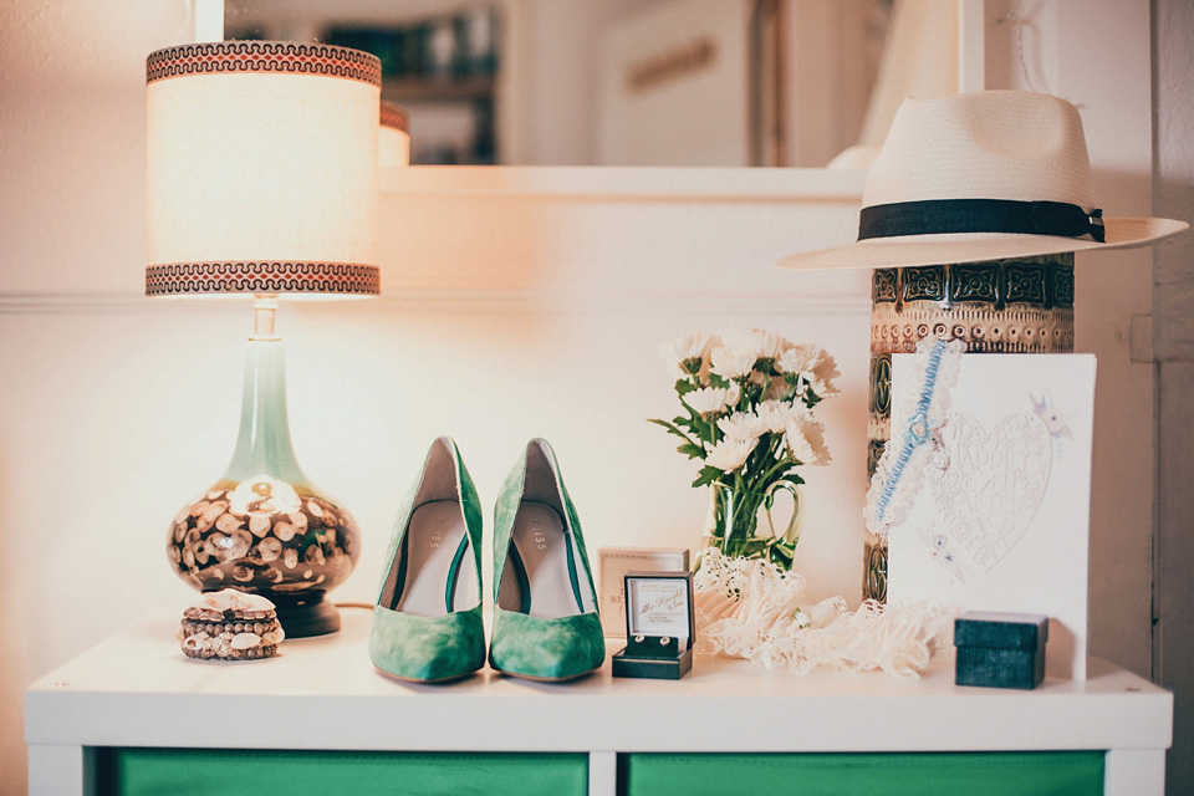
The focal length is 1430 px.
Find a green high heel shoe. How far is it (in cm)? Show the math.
Pixel: (541, 578)
Edge pixels: (531, 442), (554, 680)
Span in pixels = √((554 - 531)² + (680 - 442)²) = 239 px
Real span ≈ 16.4 cm
Depth = focal length · real span / span in pixels = 1430 · 16.4 / 239 = 98.1 cm
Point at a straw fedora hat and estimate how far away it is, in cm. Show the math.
Pixel: (980, 188)
Edge pixels: (779, 263), (1182, 222)
Span in pixels = √((1182 - 779)² + (263 - 222)²) = 405 px
Real span ≈ 27.5 cm
Depth = focal length · real span / span in pixels = 1430 · 27.5 / 405 = 97.1 cm
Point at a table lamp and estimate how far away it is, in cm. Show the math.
Pixel: (265, 240)
Edge pixels: (260, 41), (290, 633)
Span in pixels = √((290 - 260)² + (633 - 41)²) = 593 px
Real span ≈ 41.6 cm
Depth = focal length · real span / span in pixels = 1430 · 41.6 / 593 = 100.3 cm
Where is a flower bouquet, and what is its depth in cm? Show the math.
Pixel: (750, 429)
Edge pixels: (745, 330), (758, 556)
Span in pixels = √((758 - 745)² + (556 - 330)²) = 226 px
Real span ≈ 16.3 cm
Depth = focal length · real span / span in pixels = 1430 · 16.3 / 226 = 103.1 cm
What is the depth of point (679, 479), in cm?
120.8
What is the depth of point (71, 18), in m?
1.20
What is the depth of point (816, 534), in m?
1.21
